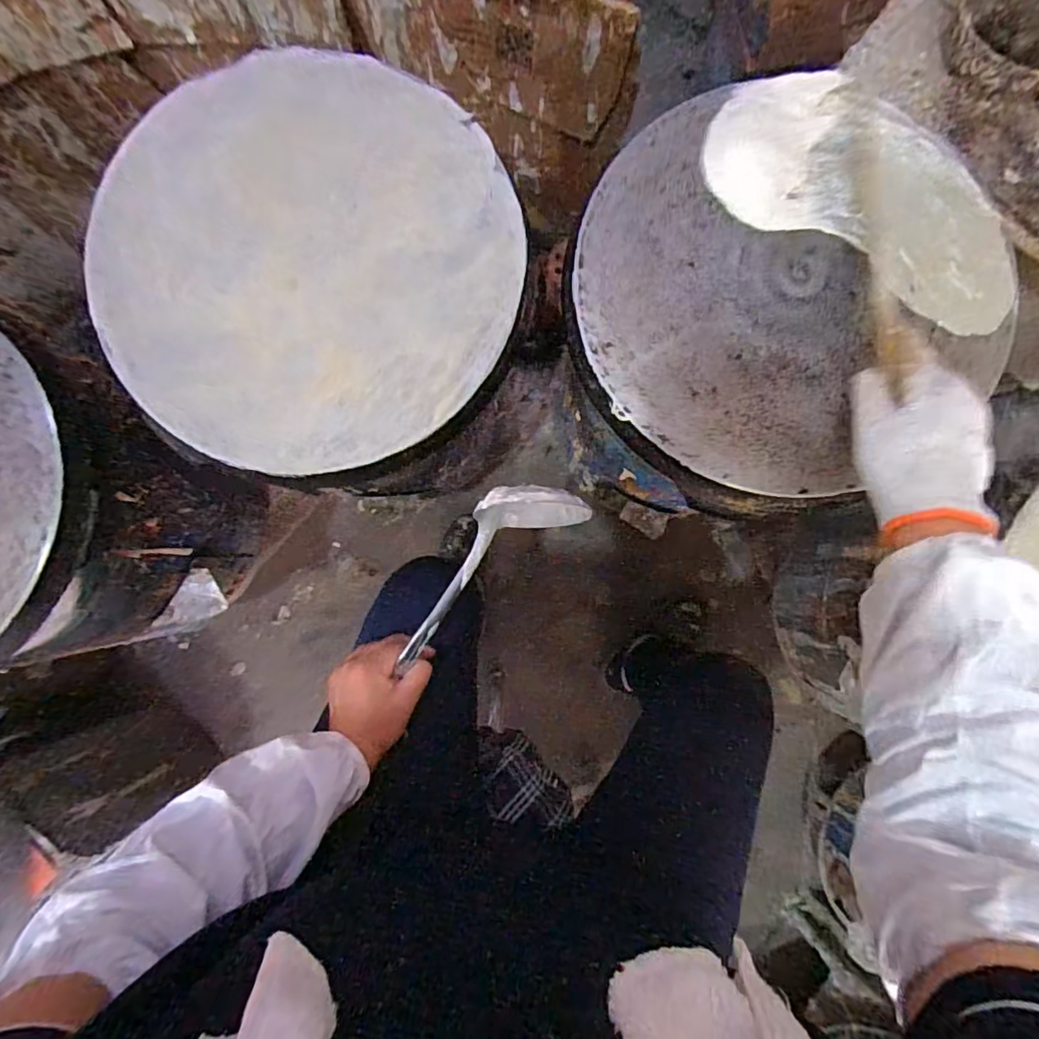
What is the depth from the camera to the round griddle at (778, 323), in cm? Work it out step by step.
Opposite edges: (570, 292), (1017, 292)
Physical size across the view ≈ 40.0 cm
Apparent size = 1017 - 570 = 447 px
Focal length ≈ 530 px
Depth = focal length × physical size / apparent size = 530 × 40.0 / 447 = 47.4 cm
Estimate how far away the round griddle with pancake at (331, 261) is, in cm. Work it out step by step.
Opposite edges: (83, 261), (527, 261)
Physical size across the view ≈ 40.6 cm
Apparent size = 527 - 83 = 444 px
Depth = focal length × physical size / apparent size = 530 × 40.6 / 444 = 48.5 cm
